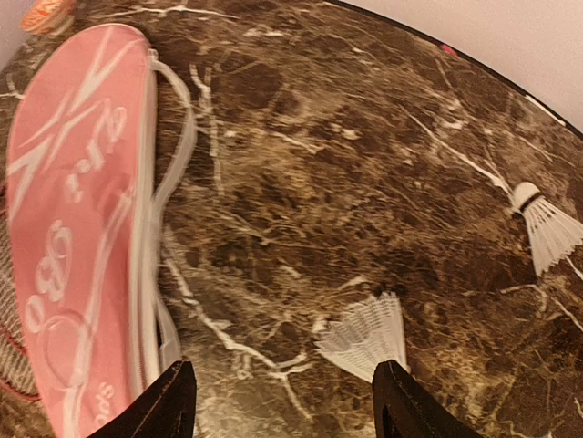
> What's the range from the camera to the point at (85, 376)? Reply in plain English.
Around 19.9 cm.
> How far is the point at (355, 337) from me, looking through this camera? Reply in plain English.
22.0 cm from the camera.
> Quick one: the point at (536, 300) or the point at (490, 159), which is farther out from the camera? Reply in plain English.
The more distant is the point at (490, 159).
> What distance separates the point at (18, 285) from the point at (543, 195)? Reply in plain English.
It's about 53.0 cm.
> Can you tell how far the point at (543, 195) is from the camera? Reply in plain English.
The camera is 23.4 cm from the point at (543, 195).
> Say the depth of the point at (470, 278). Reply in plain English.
Around 22.3 cm.
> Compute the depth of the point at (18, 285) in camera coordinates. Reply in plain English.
23.1 cm from the camera.
